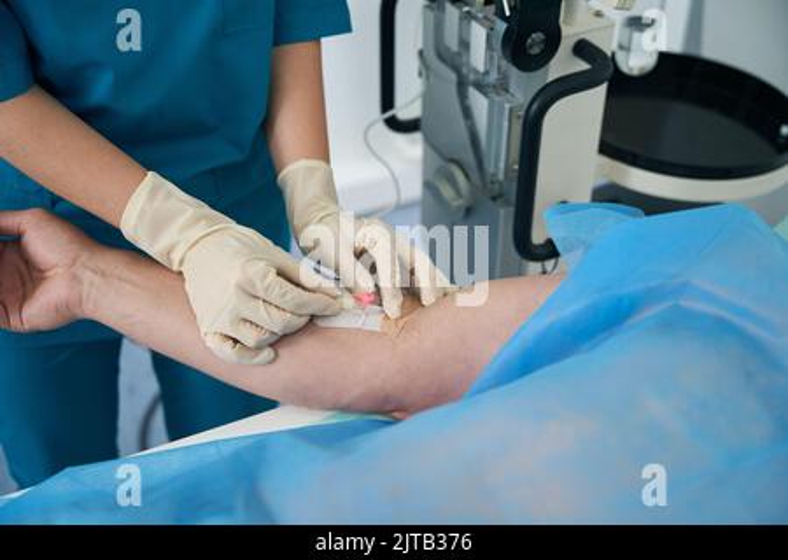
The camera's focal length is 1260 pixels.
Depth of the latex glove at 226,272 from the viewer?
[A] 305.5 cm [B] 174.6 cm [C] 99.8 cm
C
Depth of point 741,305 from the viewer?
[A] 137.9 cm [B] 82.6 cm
B
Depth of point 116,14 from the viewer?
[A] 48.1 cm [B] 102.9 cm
B
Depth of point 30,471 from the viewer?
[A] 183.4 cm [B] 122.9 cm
B
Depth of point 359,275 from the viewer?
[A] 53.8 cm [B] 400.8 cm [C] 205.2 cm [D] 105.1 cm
D
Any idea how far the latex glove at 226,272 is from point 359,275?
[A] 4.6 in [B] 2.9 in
A
